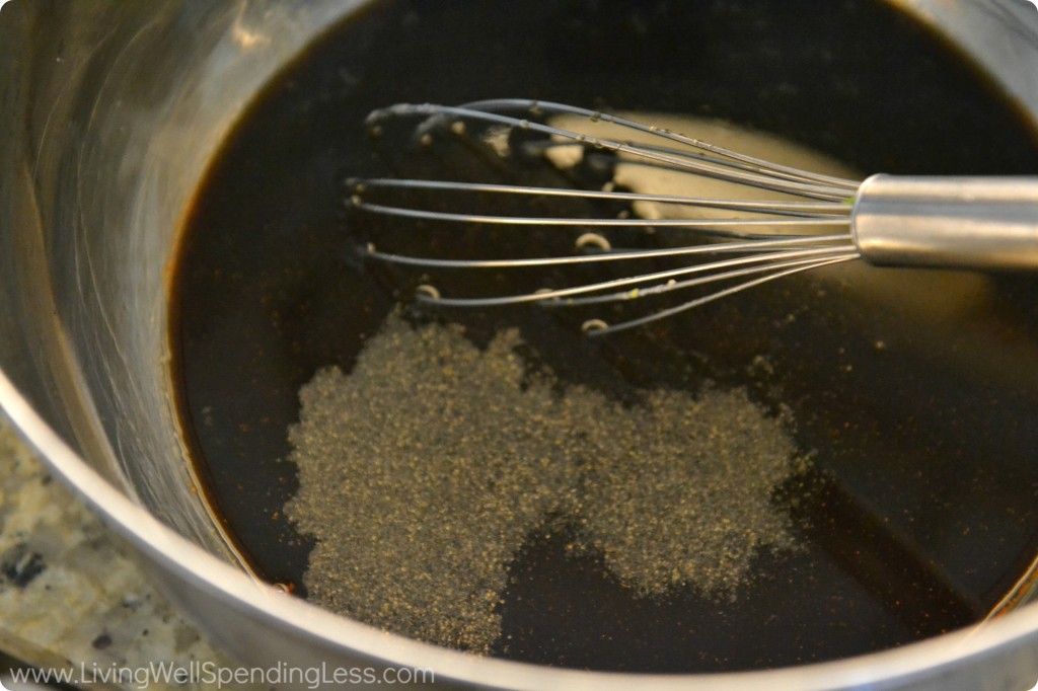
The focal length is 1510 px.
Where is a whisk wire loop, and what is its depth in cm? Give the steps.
Position in the image: (740, 235)
Edge pixels: (350, 181), (853, 240)
Size in the image = √((853 − 350)² + (240 − 181)²) = 506 px
Actual size ≈ 11.0 cm
Depth = focal length × actual size / size in the image = 1510 × 11.0 / 506 = 32.8 cm
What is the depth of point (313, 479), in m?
0.311
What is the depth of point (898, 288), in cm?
32.9
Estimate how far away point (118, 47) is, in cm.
34.3
